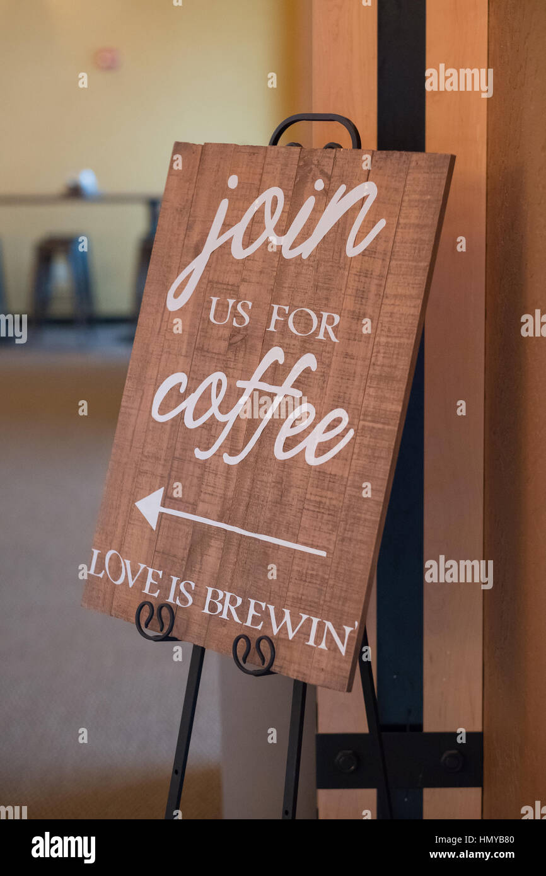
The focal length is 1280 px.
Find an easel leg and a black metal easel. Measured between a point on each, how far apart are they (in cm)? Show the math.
Easel leg: at (374, 730), depth ≈ 182.4 cm
Black metal easel: at (261, 639), depth ≈ 171.4 cm
Gap across the image ≈ 21.9 cm
Depth gap = 182.4 - 171.4 = 11.0 cm
Total distance = √(gap across the image² + depth gap²) = √(21.9² + 11.0²) = 24.5 cm
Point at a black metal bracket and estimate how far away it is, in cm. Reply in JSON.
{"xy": [400, 760], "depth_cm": 212.9}
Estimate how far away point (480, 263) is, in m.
2.053
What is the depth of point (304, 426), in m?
1.729
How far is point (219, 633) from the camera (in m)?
1.745
